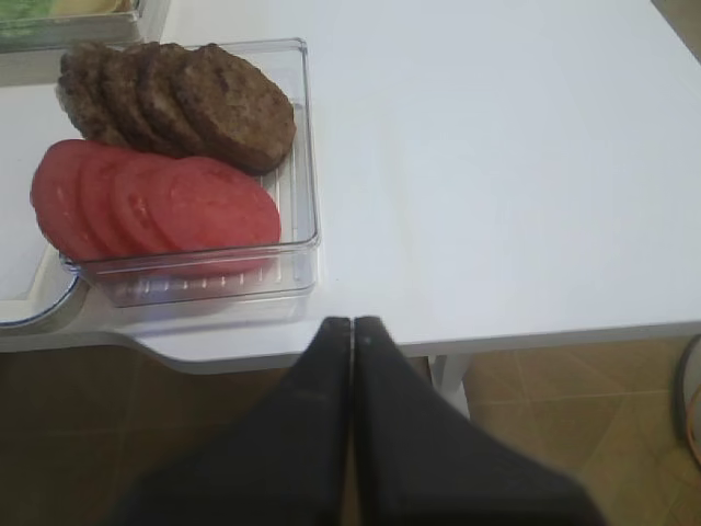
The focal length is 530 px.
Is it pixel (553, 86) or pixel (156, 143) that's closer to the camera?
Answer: That would be pixel (156, 143).
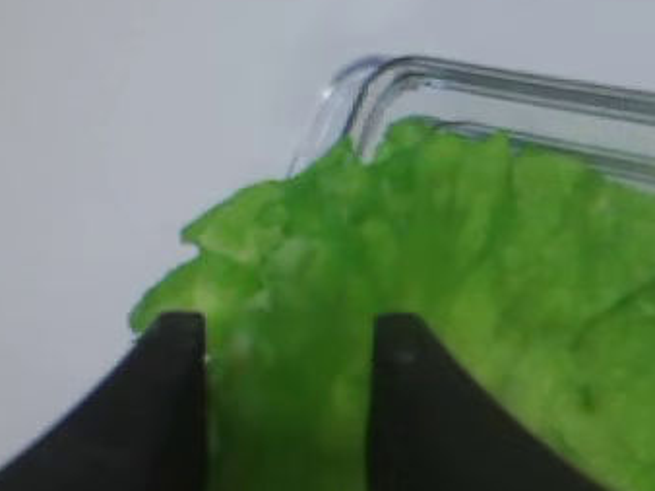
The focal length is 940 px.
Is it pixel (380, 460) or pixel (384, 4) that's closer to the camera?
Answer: That would be pixel (380, 460).
